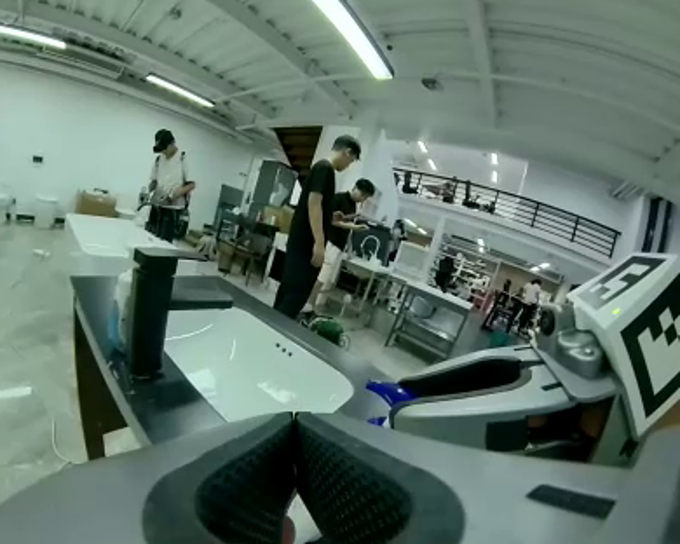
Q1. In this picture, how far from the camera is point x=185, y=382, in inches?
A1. Approximately 12.6 inches.

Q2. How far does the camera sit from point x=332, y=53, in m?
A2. Point x=332, y=53 sits about 2.586 metres away.

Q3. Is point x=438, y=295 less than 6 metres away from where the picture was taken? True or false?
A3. true

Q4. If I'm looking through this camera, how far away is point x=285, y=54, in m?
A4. Looks like 2.470 metres.

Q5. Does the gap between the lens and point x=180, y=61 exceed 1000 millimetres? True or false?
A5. true

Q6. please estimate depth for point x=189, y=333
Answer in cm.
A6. 55.0 centimetres.

